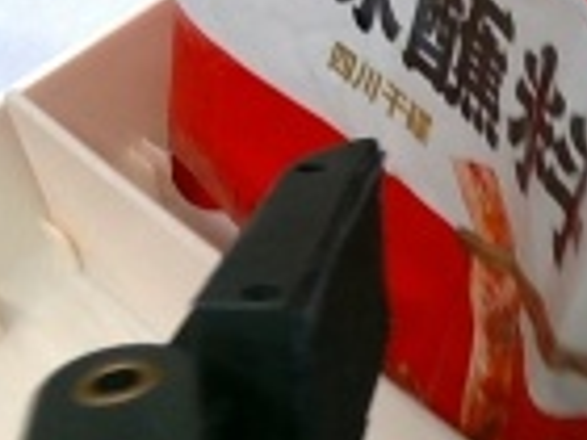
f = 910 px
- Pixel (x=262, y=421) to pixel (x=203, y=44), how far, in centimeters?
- approx 13.0 cm
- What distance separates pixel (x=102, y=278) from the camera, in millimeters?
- Roughly 223 mm from the viewpoint.
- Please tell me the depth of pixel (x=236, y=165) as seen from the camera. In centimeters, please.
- The depth is 19.7 cm.
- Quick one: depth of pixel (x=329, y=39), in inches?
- Close to 6.4 in.
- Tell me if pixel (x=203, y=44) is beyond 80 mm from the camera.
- Yep
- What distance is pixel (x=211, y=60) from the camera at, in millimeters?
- 192 mm or so.
